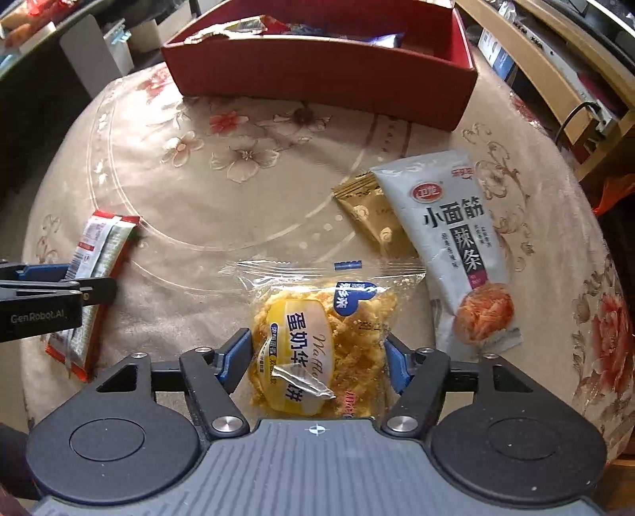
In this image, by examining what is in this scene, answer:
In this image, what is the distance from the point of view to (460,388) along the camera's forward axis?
8.2 cm

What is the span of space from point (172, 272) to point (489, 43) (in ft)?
2.82

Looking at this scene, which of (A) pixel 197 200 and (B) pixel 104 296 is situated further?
(A) pixel 197 200

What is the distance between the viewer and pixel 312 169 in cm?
20.9

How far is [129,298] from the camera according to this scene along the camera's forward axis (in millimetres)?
179

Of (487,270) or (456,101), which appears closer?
(487,270)

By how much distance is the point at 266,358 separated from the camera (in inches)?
4.54

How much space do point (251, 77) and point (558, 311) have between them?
1.039ft

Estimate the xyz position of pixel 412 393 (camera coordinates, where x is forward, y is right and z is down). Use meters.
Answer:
(0.069, 0.024, 0.032)

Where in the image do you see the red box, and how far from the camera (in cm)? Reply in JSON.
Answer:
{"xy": [318, 76], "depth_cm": 20.5}

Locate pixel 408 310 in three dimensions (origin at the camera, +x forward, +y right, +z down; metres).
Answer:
(0.173, 0.055, 0.025)

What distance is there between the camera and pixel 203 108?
9.58 inches

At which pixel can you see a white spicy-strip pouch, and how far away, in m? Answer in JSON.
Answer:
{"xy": [457, 246], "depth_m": 0.157}

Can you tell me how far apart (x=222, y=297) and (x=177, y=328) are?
3.7 centimetres

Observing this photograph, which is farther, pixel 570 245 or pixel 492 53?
pixel 492 53

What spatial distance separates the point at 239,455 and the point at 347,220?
16.5cm

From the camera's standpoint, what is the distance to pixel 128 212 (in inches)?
8.02

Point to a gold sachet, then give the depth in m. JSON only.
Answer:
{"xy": [369, 214], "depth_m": 0.186}

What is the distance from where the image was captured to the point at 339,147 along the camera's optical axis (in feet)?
0.71

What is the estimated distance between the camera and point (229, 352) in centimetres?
10.4
